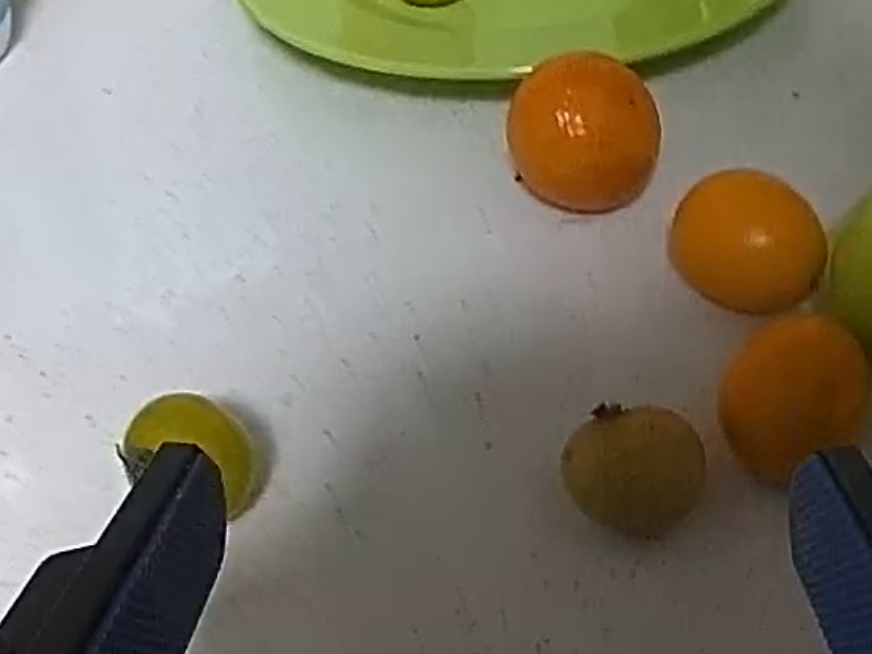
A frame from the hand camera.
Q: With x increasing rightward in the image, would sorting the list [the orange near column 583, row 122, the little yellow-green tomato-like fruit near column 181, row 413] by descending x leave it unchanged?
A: yes
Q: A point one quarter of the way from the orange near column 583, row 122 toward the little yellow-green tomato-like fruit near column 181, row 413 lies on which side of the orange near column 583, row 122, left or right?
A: left
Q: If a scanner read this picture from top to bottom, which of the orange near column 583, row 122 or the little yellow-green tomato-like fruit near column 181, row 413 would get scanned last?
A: the little yellow-green tomato-like fruit
